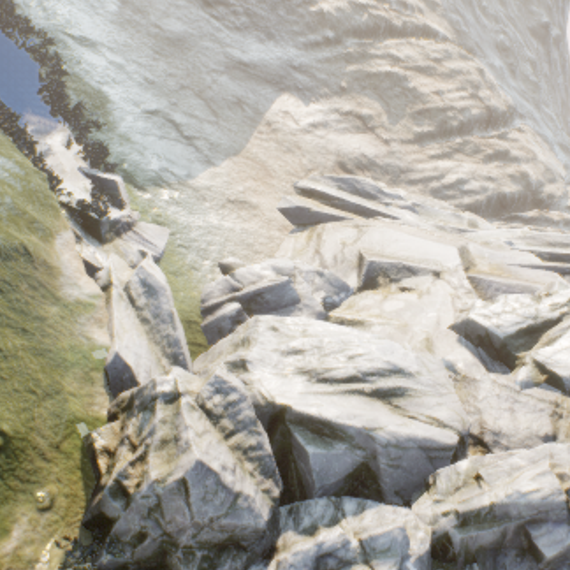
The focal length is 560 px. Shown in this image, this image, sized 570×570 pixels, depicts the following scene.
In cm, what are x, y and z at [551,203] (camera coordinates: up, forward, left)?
(617, 3960, -2017)

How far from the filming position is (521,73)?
6423 centimetres

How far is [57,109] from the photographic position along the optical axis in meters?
18.7

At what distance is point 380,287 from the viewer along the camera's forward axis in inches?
795

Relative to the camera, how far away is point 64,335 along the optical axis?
1267cm

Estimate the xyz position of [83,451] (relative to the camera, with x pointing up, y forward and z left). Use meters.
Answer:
(-2.97, 11.46, 3.58)

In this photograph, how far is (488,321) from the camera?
17257 millimetres

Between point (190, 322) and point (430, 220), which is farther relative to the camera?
point (430, 220)

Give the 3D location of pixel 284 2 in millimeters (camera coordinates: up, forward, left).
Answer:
(17439, 33266, -26)

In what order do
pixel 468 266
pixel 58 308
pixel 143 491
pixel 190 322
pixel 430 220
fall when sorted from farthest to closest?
pixel 430 220 > pixel 468 266 > pixel 190 322 > pixel 58 308 > pixel 143 491

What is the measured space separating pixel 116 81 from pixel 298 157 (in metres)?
9.09

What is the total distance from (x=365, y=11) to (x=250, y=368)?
33.4 m

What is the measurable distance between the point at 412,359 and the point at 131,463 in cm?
792

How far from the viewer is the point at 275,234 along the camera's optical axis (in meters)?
23.1

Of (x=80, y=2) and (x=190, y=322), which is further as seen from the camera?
(x=80, y=2)

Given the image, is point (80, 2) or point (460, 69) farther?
point (460, 69)

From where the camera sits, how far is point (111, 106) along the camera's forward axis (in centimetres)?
2144

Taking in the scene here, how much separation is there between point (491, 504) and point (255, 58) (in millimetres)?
25971

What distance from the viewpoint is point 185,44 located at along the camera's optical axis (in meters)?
27.4

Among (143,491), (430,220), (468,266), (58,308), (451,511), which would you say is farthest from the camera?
(430,220)

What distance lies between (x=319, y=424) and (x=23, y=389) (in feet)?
18.6

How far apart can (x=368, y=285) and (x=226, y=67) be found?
592 inches

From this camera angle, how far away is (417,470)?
1286 centimetres
